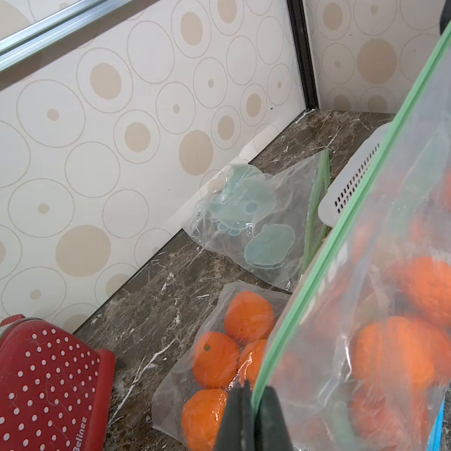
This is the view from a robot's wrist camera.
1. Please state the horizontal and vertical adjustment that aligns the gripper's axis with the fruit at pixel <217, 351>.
left 0.046 m, down 0.232 m
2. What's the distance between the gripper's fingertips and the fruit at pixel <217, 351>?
0.330 m
